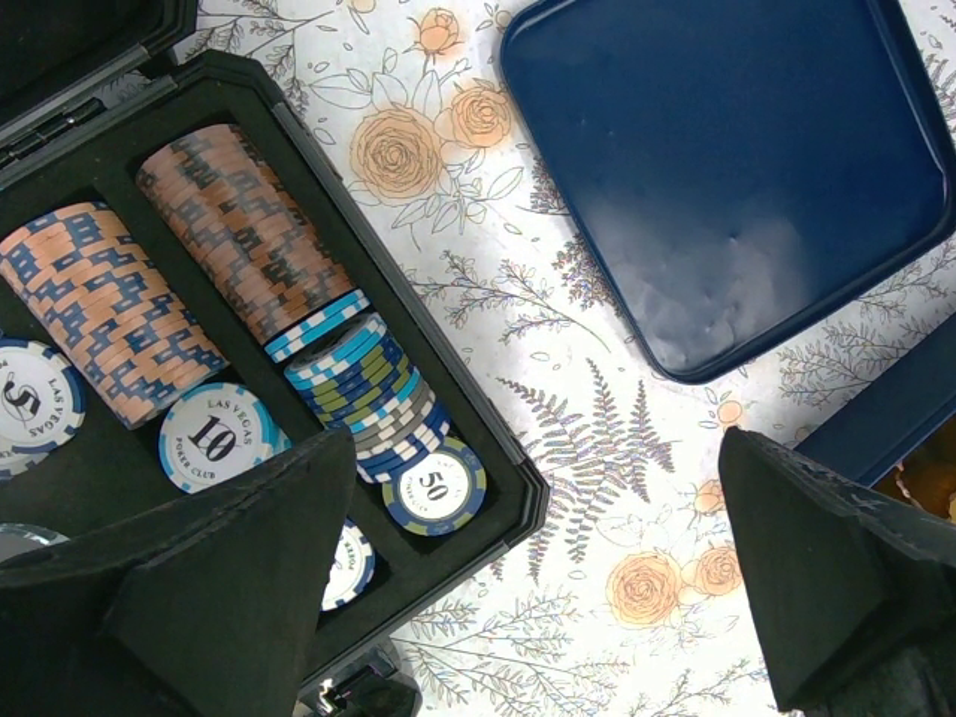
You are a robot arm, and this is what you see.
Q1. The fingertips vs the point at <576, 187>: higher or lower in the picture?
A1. Lower.

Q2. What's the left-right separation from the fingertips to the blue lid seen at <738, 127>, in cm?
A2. right by 9.2

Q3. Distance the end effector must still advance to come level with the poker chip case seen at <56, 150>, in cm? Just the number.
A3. 10.7

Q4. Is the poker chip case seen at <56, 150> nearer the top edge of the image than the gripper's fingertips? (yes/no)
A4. Yes.

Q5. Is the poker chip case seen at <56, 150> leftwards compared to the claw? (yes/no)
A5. Yes.

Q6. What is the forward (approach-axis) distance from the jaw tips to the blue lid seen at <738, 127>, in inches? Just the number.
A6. 8.0

